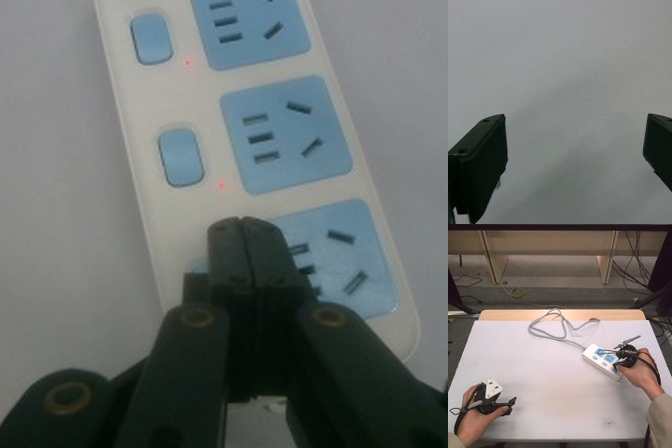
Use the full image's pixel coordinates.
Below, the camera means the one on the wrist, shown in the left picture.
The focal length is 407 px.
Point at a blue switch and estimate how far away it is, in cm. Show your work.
Position in the image: (178, 153)
Edge pixels: (173, 129), (187, 185)
Size in pixels = √((187 − 173)² + (185 − 129)²) = 58 px
Actual size ≈ 1.8 cm
Depth = focal length × actual size ÷ size in pixels = 407 × 1.8 ÷ 58 = 12.6 cm
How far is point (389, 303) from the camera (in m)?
0.115
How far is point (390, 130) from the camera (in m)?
0.159
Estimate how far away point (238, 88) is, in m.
0.128
